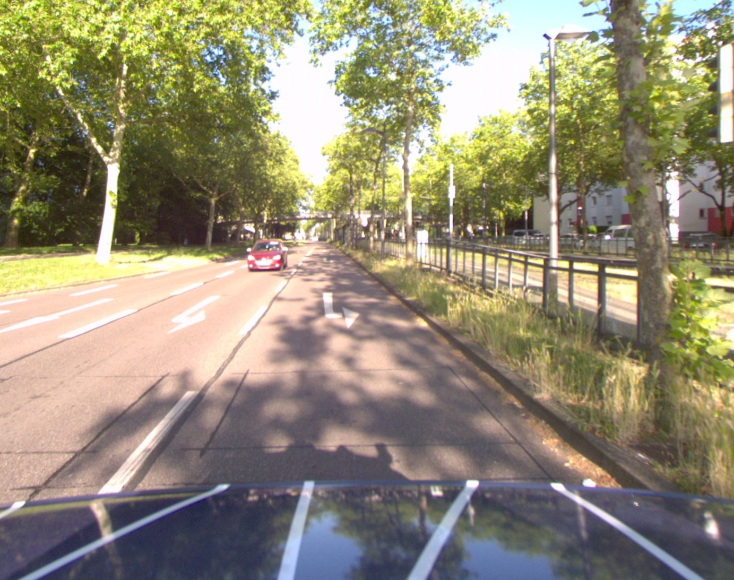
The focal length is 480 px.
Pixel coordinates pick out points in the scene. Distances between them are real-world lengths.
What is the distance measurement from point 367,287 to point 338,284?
1566mm

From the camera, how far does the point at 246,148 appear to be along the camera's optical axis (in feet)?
114

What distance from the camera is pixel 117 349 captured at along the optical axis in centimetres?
732

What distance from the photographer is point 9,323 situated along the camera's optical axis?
31.1 ft

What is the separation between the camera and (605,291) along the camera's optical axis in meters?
6.17

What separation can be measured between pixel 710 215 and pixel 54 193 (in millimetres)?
62561

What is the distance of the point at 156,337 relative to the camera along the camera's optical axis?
8199 mm

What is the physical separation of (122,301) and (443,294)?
8648mm

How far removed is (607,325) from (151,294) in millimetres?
12538

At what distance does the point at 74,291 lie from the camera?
15.1m

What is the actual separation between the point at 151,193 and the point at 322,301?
39302 millimetres

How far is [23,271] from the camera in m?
16.3

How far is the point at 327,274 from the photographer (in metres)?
20.1

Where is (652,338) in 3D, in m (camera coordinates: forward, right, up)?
(4.00, 2.09, -0.34)

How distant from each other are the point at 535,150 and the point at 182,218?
119ft

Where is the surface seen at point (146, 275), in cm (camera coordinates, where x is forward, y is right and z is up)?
(2022, -984, 63)

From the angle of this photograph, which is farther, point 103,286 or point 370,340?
point 103,286

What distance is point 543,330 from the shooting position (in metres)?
7.25

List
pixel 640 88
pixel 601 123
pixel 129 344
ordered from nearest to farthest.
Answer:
pixel 640 88, pixel 129 344, pixel 601 123

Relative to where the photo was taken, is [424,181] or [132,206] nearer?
[132,206]

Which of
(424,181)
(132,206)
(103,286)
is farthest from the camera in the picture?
(424,181)

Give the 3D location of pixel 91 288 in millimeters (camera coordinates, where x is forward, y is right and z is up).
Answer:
(15678, -9635, 11)

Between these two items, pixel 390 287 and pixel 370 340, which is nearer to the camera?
pixel 370 340
